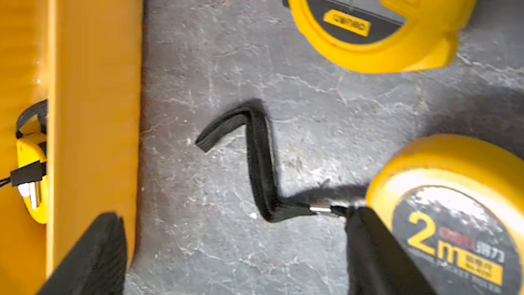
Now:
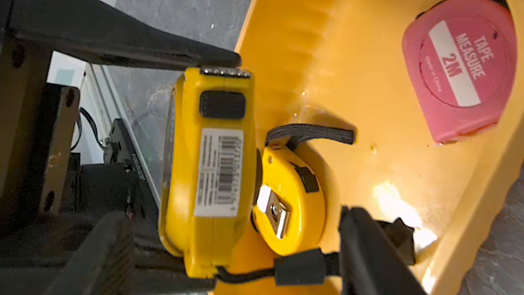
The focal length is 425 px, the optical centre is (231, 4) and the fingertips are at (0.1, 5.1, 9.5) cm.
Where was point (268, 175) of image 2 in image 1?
[21, 158]
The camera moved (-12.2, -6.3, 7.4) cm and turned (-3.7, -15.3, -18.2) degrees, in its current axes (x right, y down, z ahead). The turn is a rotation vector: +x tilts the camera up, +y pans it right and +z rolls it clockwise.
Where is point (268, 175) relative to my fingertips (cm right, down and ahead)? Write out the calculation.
Same point in image 1: (21, 158)
Lens distortion: small
Without the rotation = (21, 158) rotated by (3.7, 15.3, 18.2) degrees = (121, 67)
Disparity in x = 121 - 268 = -147 px
Pixels from centre = 121 - 231 = -110 px
Depth = (focal length * move right - pixels from centre * move ahead) / disparity = (425 * (-12.2) - (-110) * 7.4) / (-147) = (-5185 - (-814)) / (-147) = -4371 / (-147) = 29.7 cm
Right of the camera ≈ 2.6 cm
Down from the camera ≈ 11.2 cm
From the fingertips = (right, down, depth) - fingertips = (2.6, 11.2, 29.7) - (0.1, 5.1, 9.5) = (2.5, 6.1, 20.2) cm
Between the fingers? no
